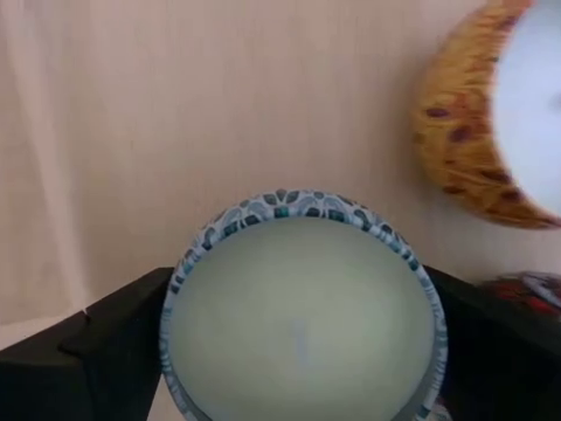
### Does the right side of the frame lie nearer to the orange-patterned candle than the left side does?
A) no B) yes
B

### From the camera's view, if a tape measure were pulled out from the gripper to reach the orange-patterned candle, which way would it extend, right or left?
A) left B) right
B

